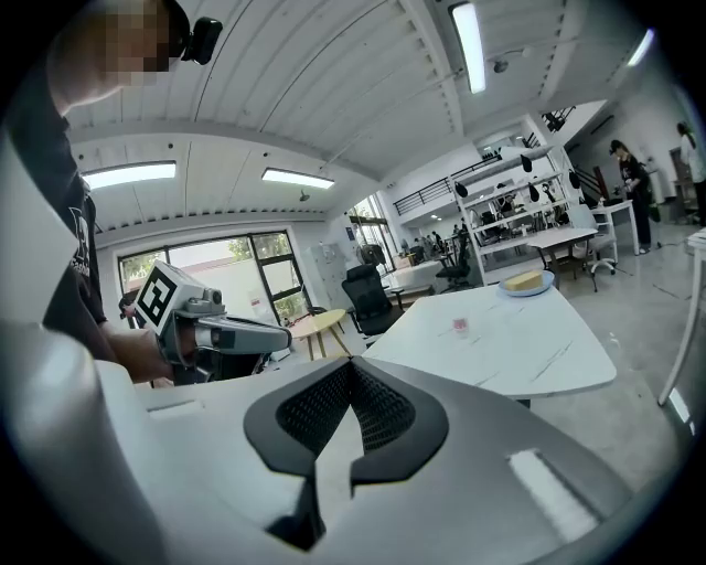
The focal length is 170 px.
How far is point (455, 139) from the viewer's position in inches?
91.65

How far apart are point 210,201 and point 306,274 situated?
97.01 inches

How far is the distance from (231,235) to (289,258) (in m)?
1.441

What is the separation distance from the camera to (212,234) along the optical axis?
8.427 ft

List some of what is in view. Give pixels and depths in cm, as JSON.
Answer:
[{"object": "far-off tub", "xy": [461, 324], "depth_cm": 45.2}]

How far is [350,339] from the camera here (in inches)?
105.84

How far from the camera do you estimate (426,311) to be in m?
0.790

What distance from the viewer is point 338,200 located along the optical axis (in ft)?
13.565

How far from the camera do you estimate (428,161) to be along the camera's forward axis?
9.839ft

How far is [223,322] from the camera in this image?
150 mm

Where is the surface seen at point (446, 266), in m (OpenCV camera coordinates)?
(1.632, -0.181, 2.726)

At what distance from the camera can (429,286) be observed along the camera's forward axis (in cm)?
329.6

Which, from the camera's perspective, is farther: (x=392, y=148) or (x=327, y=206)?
(x=327, y=206)

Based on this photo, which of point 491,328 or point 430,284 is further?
point 430,284

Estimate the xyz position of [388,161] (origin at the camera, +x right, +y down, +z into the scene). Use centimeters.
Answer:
(71.8, -236.3, 299.4)

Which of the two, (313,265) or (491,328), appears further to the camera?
(313,265)

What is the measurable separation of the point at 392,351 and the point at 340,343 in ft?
3.961

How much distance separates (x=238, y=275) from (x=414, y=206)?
20.499 feet
